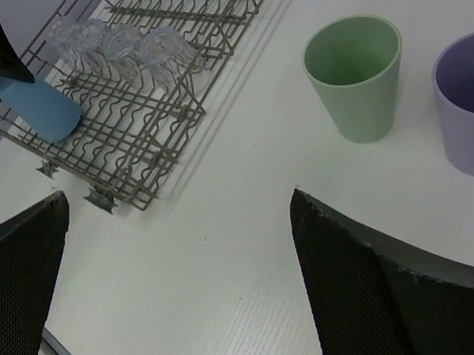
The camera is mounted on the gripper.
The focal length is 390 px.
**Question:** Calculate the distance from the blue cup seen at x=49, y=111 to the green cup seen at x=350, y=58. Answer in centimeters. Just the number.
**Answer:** 46.0

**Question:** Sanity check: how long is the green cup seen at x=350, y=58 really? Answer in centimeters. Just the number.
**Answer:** 13.0

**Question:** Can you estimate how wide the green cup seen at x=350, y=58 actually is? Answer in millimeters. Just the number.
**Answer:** 81

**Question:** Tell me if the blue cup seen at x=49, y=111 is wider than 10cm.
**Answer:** no

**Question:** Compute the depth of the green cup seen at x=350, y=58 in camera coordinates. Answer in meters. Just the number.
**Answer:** 0.421

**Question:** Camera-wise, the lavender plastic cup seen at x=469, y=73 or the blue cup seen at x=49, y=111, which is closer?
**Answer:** lavender plastic cup

